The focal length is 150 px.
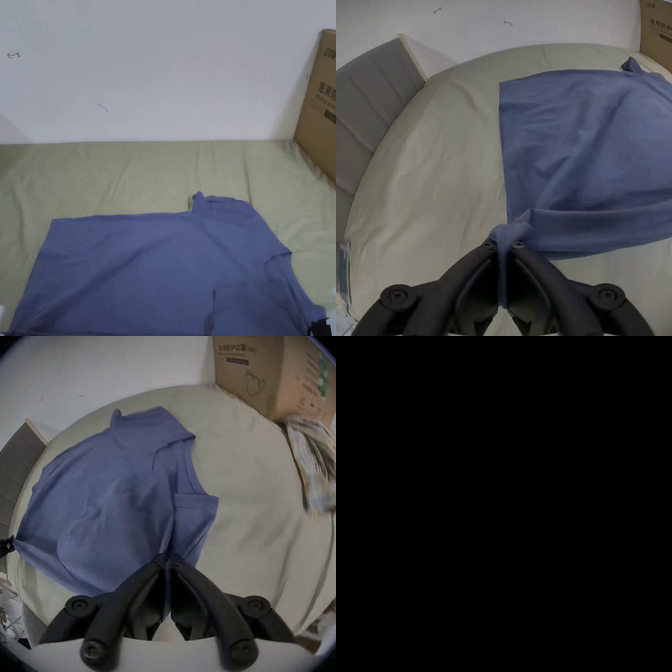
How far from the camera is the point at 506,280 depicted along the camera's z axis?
0.264ft

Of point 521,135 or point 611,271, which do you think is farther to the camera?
point 521,135

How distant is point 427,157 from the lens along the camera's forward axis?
27.0 centimetres

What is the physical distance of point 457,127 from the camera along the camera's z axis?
301mm

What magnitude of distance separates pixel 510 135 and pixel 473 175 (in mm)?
88

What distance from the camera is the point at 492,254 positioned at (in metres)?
0.08

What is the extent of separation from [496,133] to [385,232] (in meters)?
0.27

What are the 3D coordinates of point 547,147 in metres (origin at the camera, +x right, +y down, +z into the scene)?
(0.063, -0.029, 0.208)

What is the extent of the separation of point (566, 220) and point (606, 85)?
0.34m

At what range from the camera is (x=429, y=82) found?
26.84 inches

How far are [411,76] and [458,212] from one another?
837 millimetres

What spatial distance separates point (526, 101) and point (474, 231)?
25.2cm

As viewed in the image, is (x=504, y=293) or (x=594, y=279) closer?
(x=504, y=293)

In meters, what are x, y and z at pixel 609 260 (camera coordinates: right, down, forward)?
(0.119, 0.101, 0.115)

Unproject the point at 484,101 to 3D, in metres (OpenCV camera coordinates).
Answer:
(-0.046, -0.162, 0.336)

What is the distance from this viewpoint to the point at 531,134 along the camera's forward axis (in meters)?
0.23

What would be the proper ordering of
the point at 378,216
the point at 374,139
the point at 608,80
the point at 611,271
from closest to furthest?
the point at 611,271 < the point at 378,216 < the point at 608,80 < the point at 374,139

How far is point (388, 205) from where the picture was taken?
0.23 m

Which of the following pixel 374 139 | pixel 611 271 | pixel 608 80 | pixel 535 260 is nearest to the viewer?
pixel 535 260

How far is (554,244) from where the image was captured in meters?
0.13

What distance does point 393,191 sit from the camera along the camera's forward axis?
0.804 feet

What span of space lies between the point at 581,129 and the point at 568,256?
7.27 inches

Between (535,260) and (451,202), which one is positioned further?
(451,202)
